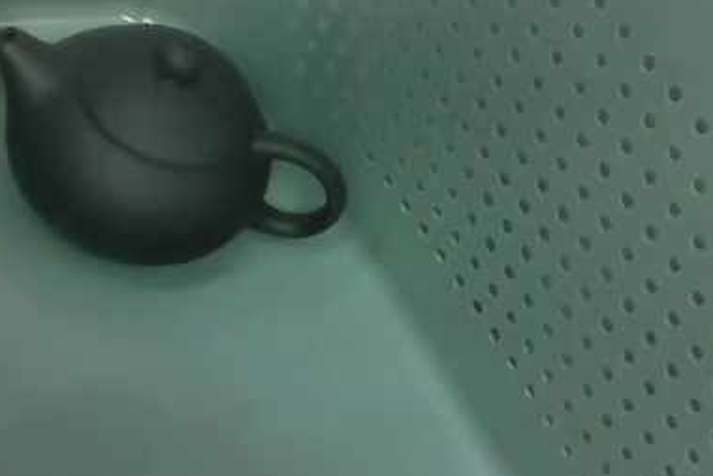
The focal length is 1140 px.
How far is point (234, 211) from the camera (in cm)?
35.9
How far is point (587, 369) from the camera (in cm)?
32.9
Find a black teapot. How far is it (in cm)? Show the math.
Position in the image: (149, 168)
Edges: (8, 147), (294, 140)
Apparent size = √((294 - 8)² + (147 - 140)²) = 286 px
True size ≈ 8.9 cm
Distance from the camera = focal length · true size / apparent size = 1140 · 8.9 / 286 = 35.5 cm
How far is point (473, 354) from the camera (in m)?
0.367
